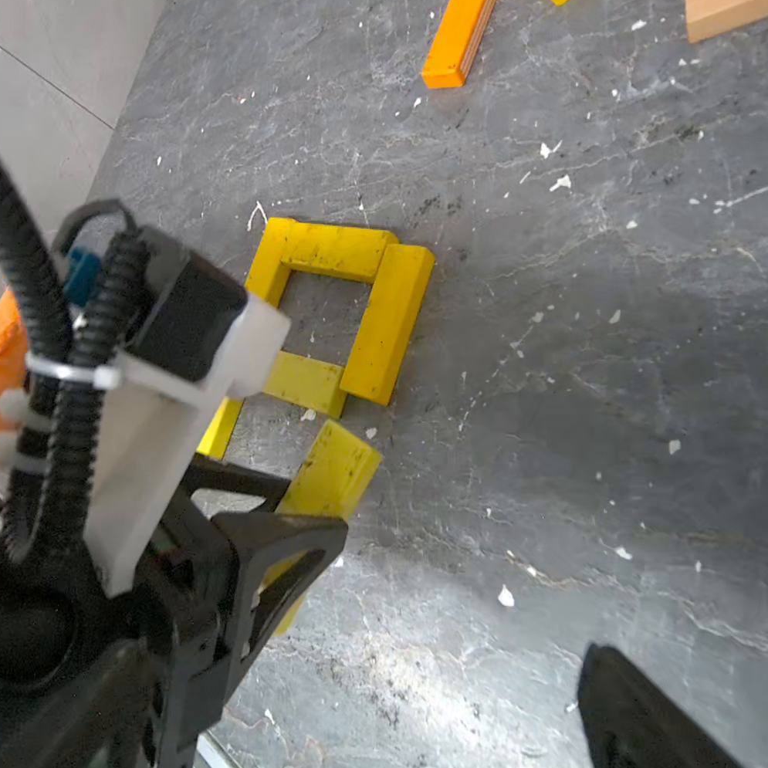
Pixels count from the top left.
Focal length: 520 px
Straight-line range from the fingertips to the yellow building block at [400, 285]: 9 inches.
